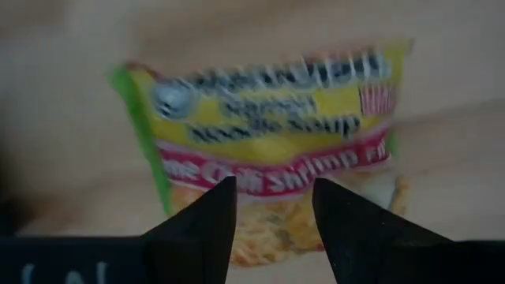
Aligning with the green-edged yellow packet seen at <272, 150>. Lateral correction? Vertical correction?
Answer:
0.002 m to the left and 0.012 m up should do it.
What's the depth to the green-edged yellow packet seen at <272, 150>?
Answer:
It's 0.119 m away.
